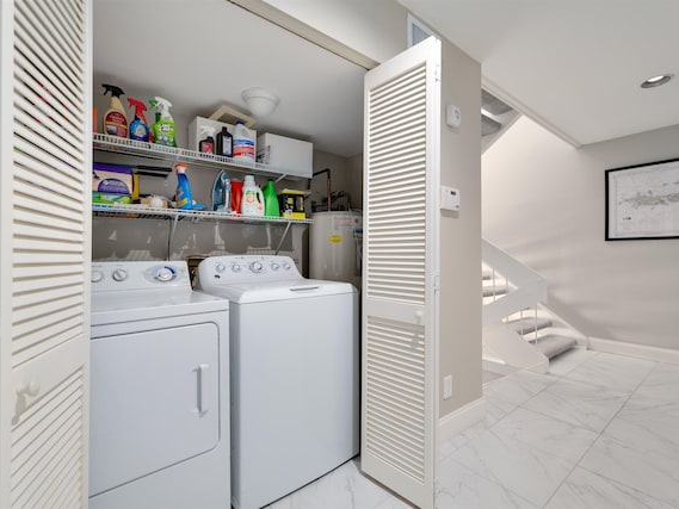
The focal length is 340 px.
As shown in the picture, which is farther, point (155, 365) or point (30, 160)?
point (155, 365)

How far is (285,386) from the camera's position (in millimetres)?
1472

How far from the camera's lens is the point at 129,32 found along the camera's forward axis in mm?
1400

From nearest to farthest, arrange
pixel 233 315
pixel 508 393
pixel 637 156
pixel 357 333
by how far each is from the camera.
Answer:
1. pixel 233 315
2. pixel 357 333
3. pixel 508 393
4. pixel 637 156

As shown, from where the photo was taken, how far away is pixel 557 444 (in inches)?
74.7

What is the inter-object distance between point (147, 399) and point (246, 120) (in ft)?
5.29

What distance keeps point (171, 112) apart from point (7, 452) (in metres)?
1.96

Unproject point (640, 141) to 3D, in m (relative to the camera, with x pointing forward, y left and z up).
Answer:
(3.48, -3.08, 1.16)

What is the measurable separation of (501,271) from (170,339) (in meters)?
3.21

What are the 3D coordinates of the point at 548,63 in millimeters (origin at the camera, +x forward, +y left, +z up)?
(2205, -1357, 1242)

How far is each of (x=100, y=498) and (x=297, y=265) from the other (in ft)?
5.58

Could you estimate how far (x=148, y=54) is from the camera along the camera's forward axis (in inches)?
60.8

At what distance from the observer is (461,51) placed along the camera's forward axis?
2.01 meters

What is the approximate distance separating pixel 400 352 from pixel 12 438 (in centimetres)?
125

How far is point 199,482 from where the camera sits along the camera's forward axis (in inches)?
50.1

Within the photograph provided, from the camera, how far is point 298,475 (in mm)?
1522

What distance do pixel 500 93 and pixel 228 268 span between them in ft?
7.63

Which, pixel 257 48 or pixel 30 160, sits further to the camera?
pixel 257 48

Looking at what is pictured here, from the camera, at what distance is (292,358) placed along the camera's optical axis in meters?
1.49

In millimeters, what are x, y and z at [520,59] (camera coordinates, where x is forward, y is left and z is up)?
(2154, -1152, 1245)

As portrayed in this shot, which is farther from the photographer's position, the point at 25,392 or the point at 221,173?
the point at 221,173

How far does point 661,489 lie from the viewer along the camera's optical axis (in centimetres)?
153

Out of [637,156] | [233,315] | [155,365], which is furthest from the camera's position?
[637,156]
